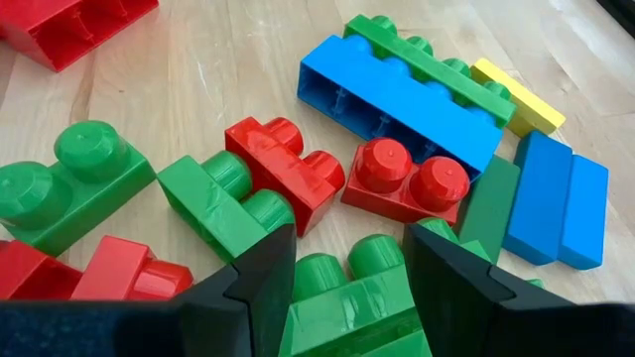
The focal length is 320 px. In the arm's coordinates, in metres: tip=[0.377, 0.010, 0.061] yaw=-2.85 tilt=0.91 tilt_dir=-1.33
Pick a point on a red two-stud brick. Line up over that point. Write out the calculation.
Red two-stud brick: pixel (409, 192)
Spot straight below the gripper: (337, 271)
Offset right in the picture ≈ 0.041 m
Offset up in the picture ≈ 0.046 m
Picture right, in the arm's axes = (cos(yaw), sin(yaw)) = (cos(-2.85), sin(-2.85)) = (-0.958, -0.287)
Picture up, in the arm's axes = (-sin(yaw), cos(yaw)) = (0.287, -0.958)
Move = offset right × picture right + offset up × picture up = 0.041 × (-0.958, -0.287) + 0.046 × (0.287, -0.958) = (-0.026, -0.056) m
New position = tip + move = (0.377, 0.010) + (-0.026, -0.056) = (0.351, -0.046) m
Distance to move = √((-0.026)² + (-0.056)²) = 0.062 m
Lined up before the move (within 0.02 m)? 0.062 ≥ 0.02, so no
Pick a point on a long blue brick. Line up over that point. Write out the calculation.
Long blue brick: pixel (358, 87)
Spot straight below the gripper: (337, 271)
Offset right in the picture ≈ 0.014 m
Offset up in the picture ≈ 0.110 m
Picture right, in the arm's axes = (cos(yaw), sin(yaw)) = (cos(-2.85), sin(-2.85)) = (-0.958, -0.287)
Picture up, in the arm's axes = (-sin(yaw), cos(yaw)) = (0.287, -0.958)
Move = offset right × picture right + offset up × picture up = 0.014 × (-0.958, -0.287) + 0.110 × (0.287, -0.958) = (0.018, -0.109) m
New position = tip + move = (0.377, 0.010) + (0.018, -0.109) = (0.395, -0.099) m
Distance to move = √(0.018² + (-0.109)²) = 0.110 m
Lined up before the move (within 0.02 m)? 0.110 ≥ 0.02, so no
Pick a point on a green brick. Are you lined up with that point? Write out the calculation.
Green brick: pixel (61, 197)
Spot straight below the gripper: (337, 271)
Offset right in the picture ≈ -0.127 m
Offset up in the picture ≈ 0.028 m
Picture right, in the arm's axes = (cos(yaw), sin(yaw)) = (cos(-2.85), sin(-2.85)) = (-0.958, -0.287)
Picture up, in the arm's axes = (-sin(yaw), cos(yaw)) = (0.287, -0.958)
Move = offset right × picture right + offset up × picture up = -0.127 × (-0.958, -0.287) + 0.028 × (0.287, -0.958) = (0.130, 0.010) m
New position = tip + move = (0.377, 0.010) + (0.130, 0.010) = (0.507, 0.020) m
Distance to move = √(0.130² + 0.010²) = 0.130 m
Lined up (within 0.02 m)? 0.130 ≥ 0.02, so no
